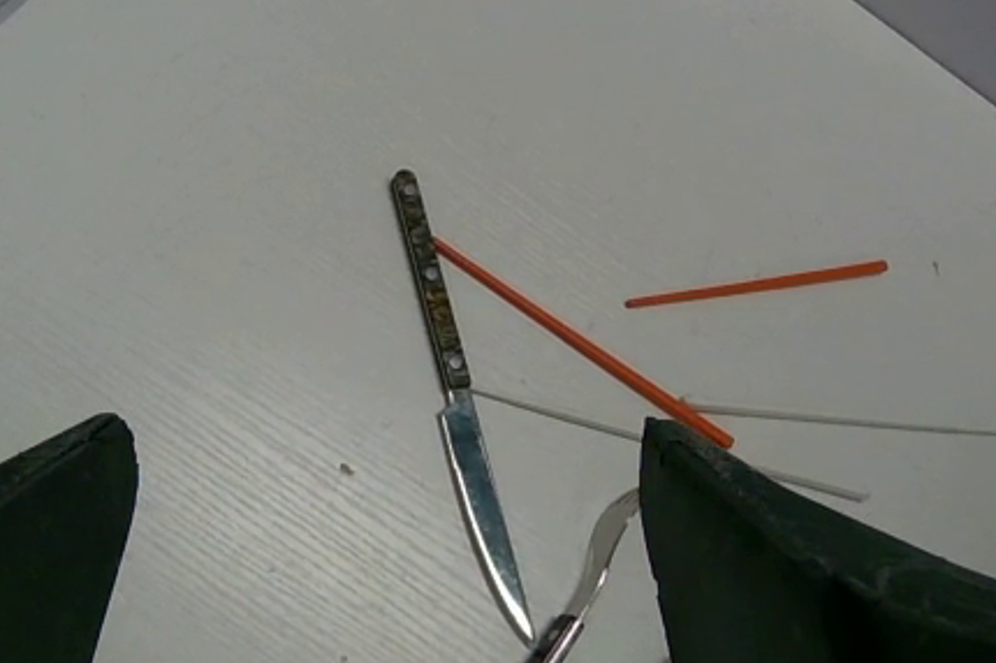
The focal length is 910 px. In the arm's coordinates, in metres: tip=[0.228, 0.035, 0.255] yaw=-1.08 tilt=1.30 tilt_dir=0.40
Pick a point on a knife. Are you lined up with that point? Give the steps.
Knife: at (462, 432)
Where the gripper would land if it went straight down: (194, 604)
Offset right in the picture ≈ 0.113 m
Offset up in the picture ≈ 0.082 m
Picture right, in the arm's axes = (cos(yaw), sin(yaw)) = (cos(-1.08), sin(-1.08)) = (0.471, -0.882)
Picture up, in the arm's axes = (-sin(yaw), cos(yaw)) = (0.882, 0.471)
Move = offset right × picture right + offset up × picture up = 0.113 × (0.471, -0.882) + 0.082 × (0.882, 0.471) = (0.126, -0.061) m
New position = tip + move = (0.228, 0.035) + (0.126, -0.061) = (0.354, -0.026) m
Distance to move = √(0.126² + (-0.061)²) = 0.140 m
Lined up (within 0.02 m)? 0.140 ≥ 0.02, so no
